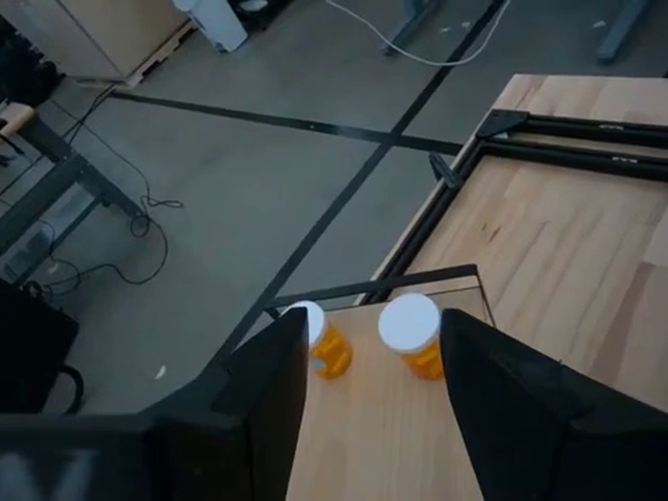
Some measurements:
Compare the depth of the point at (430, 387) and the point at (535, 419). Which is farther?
The point at (430, 387)
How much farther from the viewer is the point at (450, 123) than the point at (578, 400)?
Roughly 2.07 m
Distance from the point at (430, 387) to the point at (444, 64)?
Roughly 2.42 m
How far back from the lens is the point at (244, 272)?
Roughly 2.08 m
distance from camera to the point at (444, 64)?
Roughly 2.43 m
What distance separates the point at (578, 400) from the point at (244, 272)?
Roughly 2.06 m
